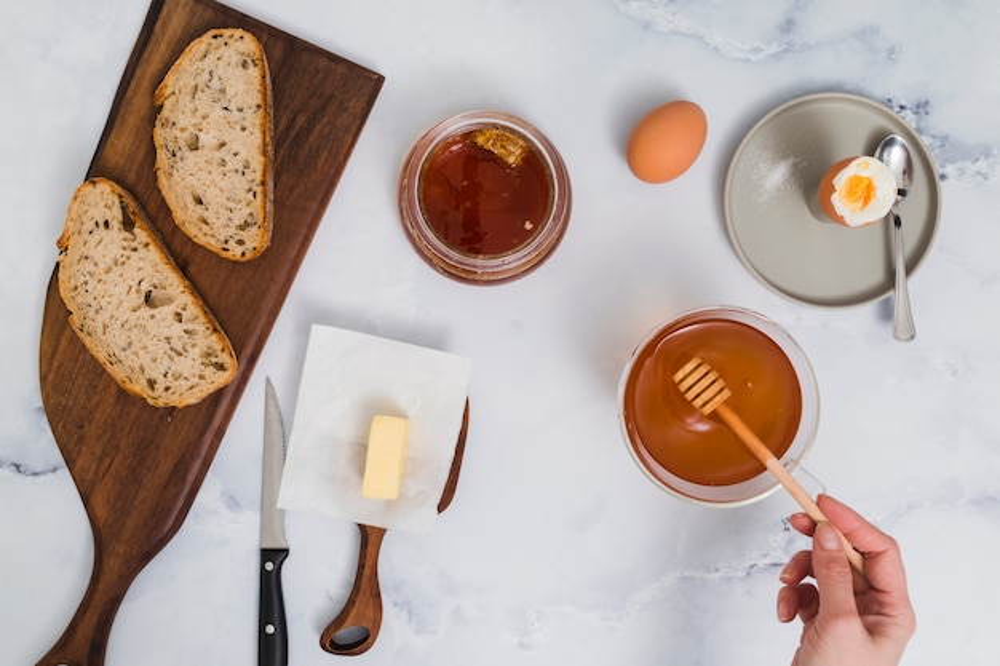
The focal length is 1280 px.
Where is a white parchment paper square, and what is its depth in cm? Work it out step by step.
Position in the image: (349, 417)
Opposite edges: (336, 516), (404, 344)
Size in the image = √((404 - 336)² + (516 - 344)²) = 185 px
Physical size ≈ 11.5 cm
Depth = focal length × physical size / size in the image = 1280 × 11.5 / 185 = 79.6 cm
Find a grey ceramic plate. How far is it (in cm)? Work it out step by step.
Position in the image: (793, 205)
Opposite edges: (794, 99), (850, 304)
Size in the image = √((850 - 794)² + (304 - 99)²) = 213 px
Physical size ≈ 13.2 cm
Depth = focal length × physical size / size in the image = 1280 × 13.2 / 213 = 79.3 cm
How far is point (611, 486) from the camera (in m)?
0.81
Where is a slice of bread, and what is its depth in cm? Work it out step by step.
Position in the image: (218, 142)
Opposite edges: (213, 31), (224, 256)
Size in the image = √((224 - 213)² + (256 - 31)²) = 225 px
Physical size ≈ 13.8 cm
Depth = focal length × physical size / size in the image = 1280 × 13.8 / 225 = 78.5 cm
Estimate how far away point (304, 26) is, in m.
0.81
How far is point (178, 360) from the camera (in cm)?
78.9
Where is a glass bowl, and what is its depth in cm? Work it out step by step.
Position in the image: (708, 440)
Opposite edges: (639, 468), (796, 344)
Size in the image = √((796 - 639)² + (468 - 344)²) = 200 px
Physical size ≈ 12.1 cm
Depth = focal length × physical size / size in the image = 1280 × 12.1 / 200 = 77.4 cm
